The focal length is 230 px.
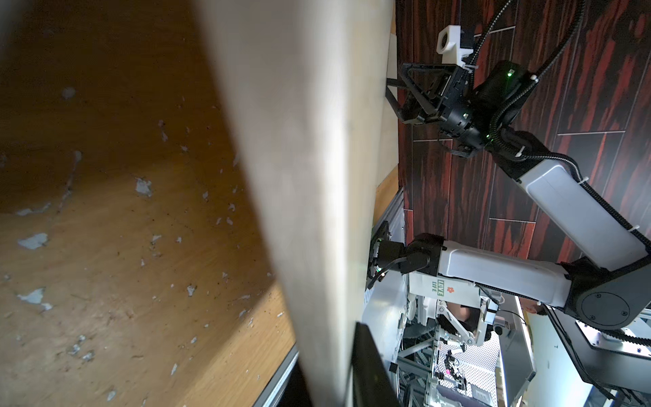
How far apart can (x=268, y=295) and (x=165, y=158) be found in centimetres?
16.8

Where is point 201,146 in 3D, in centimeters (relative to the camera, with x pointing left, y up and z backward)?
(10.2, 4.3, -17.7)

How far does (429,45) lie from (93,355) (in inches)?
29.96

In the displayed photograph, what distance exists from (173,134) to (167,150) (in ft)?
0.038

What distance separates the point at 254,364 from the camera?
0.250 m

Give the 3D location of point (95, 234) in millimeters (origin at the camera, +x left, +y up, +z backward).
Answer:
(134, -15, -128)

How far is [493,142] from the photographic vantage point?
37.8cm

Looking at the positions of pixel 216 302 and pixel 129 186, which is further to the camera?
pixel 216 302

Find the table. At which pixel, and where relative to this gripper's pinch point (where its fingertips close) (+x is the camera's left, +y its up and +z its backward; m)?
[105,247], offset (0.132, 0.028, -0.037)

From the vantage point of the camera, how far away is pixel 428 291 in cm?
80.8

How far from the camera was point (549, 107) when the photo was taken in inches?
20.63

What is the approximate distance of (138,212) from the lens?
0.145 m

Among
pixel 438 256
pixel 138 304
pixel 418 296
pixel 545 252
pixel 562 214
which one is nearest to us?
pixel 138 304

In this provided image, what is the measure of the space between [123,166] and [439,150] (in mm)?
713

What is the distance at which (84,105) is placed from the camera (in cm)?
12.0

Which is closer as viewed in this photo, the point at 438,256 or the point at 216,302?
the point at 216,302

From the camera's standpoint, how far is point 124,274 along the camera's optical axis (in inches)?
5.57

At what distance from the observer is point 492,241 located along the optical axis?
712 millimetres
